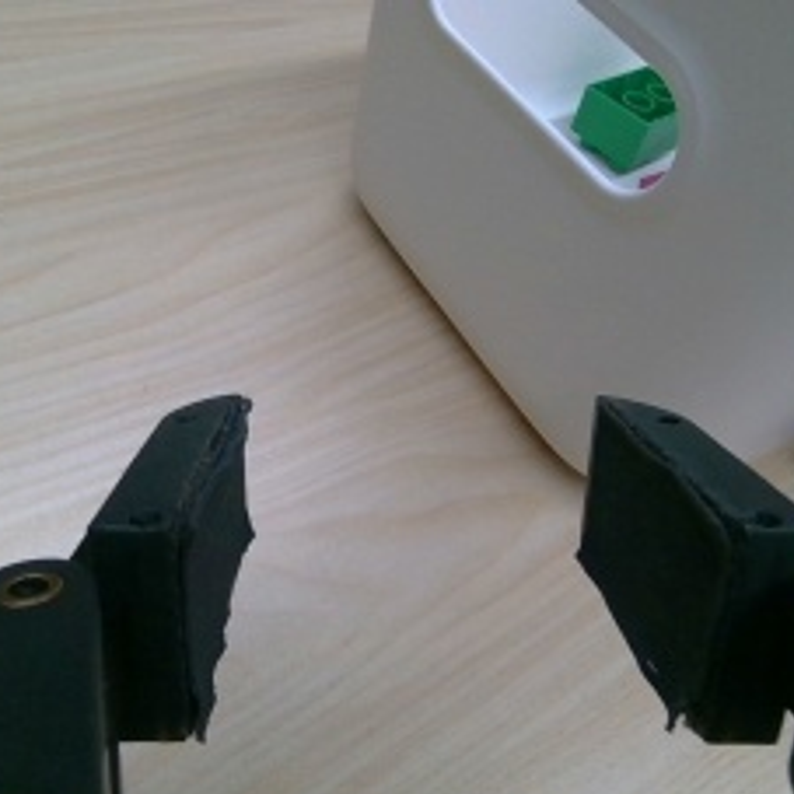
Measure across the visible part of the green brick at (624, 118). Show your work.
Real size ≈ 3.6 cm
Edges: (606, 81), (647, 162)
Size in pixels = √((647 - 606)² + (162 - 81)²) = 91 px
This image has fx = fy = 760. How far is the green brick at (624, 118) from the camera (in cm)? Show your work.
Distance = focal length × real size / size in pixels = 760 × 3.6 / 91 = 30.1 cm
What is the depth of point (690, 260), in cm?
15.3
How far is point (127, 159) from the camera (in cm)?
27.1
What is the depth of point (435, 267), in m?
0.234
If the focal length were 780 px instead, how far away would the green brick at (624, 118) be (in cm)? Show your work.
Distance = focal length × real size / size in pixels = 780 × 3.6 / 91 = 30.9 cm
